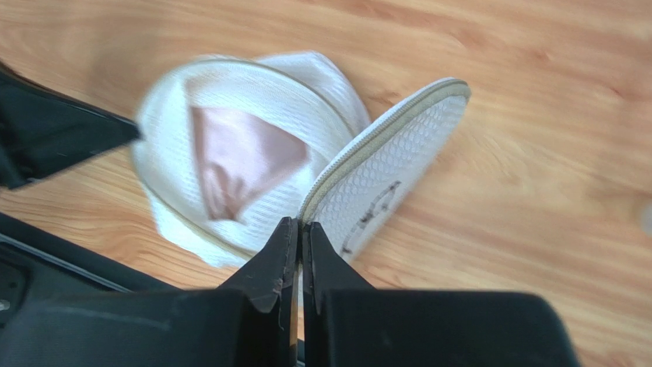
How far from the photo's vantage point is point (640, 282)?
0.266 m

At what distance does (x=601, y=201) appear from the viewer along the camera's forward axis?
0.885 ft

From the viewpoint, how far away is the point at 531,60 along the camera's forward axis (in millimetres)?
277

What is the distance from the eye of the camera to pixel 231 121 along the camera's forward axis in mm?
257

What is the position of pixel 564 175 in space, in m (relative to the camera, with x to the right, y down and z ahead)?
(0.168, -0.006, 0.273)

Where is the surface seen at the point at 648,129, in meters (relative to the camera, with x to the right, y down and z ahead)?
(0.218, -0.036, 0.266)

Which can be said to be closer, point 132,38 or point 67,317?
point 67,317

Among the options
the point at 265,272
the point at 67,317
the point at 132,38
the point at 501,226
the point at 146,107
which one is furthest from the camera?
the point at 132,38

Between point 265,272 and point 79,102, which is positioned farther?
point 79,102

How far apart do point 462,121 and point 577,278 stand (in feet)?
0.447

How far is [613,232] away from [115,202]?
1.283ft

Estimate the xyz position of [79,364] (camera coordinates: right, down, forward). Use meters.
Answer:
(-0.020, 0.015, 0.029)

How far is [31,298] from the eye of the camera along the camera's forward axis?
336mm

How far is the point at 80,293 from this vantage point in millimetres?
329

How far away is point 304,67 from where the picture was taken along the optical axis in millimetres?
281

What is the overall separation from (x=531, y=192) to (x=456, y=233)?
0.059 metres

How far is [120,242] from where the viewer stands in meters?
0.324

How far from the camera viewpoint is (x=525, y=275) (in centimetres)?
27.6

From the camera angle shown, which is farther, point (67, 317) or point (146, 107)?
point (146, 107)

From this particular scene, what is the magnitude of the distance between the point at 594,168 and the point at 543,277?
84 millimetres

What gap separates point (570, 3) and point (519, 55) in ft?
0.156

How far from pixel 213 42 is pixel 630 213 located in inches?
13.24

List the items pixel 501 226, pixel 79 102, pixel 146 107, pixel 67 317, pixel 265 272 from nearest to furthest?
pixel 67 317 → pixel 265 272 → pixel 79 102 → pixel 146 107 → pixel 501 226
